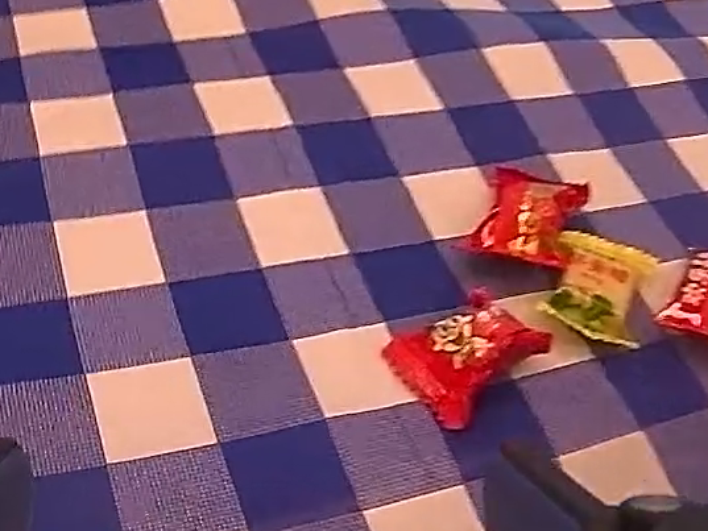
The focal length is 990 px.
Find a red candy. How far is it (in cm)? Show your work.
Location: (444, 361)
Endpoints: (416, 393), (505, 310)
Apparent size = √((505 - 416)² + (393 - 310)²) = 122 px
Actual size ≈ 3.1 cm
Depth = focal length × actual size / apparent size = 990 × 3.1 / 122 = 25.2 cm
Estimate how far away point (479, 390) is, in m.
0.245
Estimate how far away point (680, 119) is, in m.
0.353
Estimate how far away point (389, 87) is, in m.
0.342
